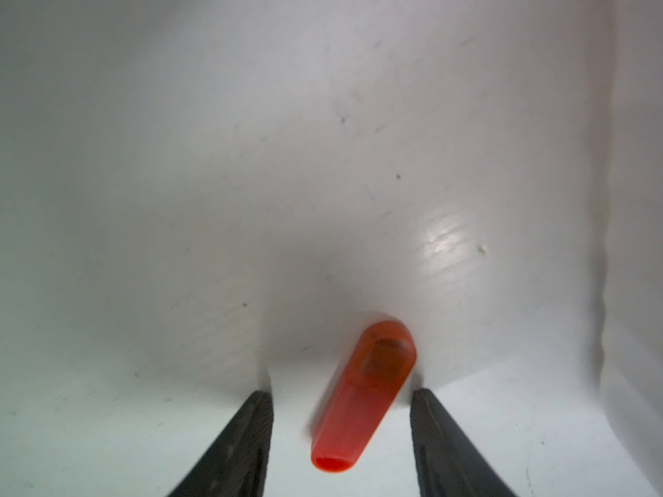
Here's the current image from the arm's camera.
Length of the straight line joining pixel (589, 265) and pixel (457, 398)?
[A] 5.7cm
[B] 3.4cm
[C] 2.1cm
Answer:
[A]
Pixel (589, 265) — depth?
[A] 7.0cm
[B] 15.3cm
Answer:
[A]
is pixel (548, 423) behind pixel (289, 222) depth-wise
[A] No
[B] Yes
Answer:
[B]
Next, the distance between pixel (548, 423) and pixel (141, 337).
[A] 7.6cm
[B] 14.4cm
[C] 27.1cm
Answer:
[B]
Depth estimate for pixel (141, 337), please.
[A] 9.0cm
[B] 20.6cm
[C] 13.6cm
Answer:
[A]
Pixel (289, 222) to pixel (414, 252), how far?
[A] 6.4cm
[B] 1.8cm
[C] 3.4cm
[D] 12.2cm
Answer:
[C]
